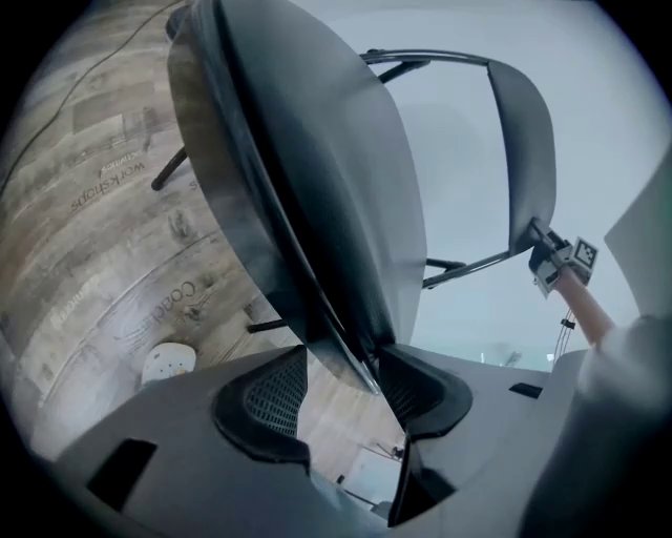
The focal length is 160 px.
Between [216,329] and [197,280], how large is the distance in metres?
0.133

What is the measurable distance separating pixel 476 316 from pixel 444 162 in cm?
88.2

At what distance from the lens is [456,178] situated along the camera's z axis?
17.34 inches

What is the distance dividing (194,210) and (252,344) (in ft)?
1.272

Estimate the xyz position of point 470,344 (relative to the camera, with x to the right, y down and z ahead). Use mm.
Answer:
(964, 556, 900)

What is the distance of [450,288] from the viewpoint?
768 mm

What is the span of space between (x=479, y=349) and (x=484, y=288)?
0.624m

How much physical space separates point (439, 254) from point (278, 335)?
74.6cm

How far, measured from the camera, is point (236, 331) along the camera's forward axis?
37.2cm

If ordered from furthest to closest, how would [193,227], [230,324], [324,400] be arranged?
1. [324,400]
2. [230,324]
3. [193,227]

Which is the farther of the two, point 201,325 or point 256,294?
point 256,294

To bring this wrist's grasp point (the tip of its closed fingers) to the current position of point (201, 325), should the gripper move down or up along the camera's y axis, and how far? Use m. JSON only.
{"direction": "down", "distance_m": 0.084}

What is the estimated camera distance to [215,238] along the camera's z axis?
33.5 centimetres

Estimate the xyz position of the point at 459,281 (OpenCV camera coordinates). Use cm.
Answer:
(63.0, 6.7, 71.7)

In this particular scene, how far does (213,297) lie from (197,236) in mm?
153

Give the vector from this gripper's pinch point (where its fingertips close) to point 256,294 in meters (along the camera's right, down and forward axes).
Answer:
(-0.247, 0.023, 0.318)

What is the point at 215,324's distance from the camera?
0.330 m

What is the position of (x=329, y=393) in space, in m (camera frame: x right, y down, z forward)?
(-0.050, 0.621, 0.668)

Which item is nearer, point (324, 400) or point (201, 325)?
point (201, 325)

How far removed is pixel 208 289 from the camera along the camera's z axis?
1.058ft

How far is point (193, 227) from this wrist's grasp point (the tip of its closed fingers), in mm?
422

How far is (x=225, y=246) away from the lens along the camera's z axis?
14.03 inches

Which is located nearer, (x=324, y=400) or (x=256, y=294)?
(x=256, y=294)

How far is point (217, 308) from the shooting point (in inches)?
13.32

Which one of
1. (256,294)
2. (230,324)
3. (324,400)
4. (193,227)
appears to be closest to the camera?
(193,227)

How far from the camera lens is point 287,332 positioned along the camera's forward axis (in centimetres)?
50.2
